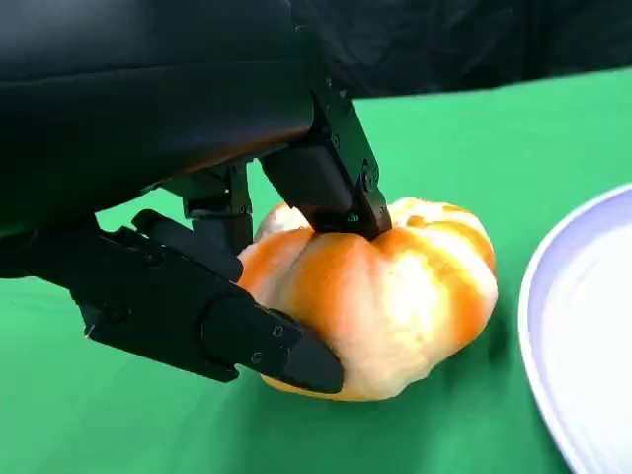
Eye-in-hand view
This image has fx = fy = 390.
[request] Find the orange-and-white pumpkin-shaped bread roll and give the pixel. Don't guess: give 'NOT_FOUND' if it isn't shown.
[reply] (380,291)
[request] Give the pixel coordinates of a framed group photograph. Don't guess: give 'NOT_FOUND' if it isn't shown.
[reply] NOT_FOUND
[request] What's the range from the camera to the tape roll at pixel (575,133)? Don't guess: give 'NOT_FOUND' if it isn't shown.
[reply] NOT_FOUND
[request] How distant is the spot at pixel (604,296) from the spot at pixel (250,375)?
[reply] Around 15.5 cm.
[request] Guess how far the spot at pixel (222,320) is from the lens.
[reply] Around 9.1 cm.
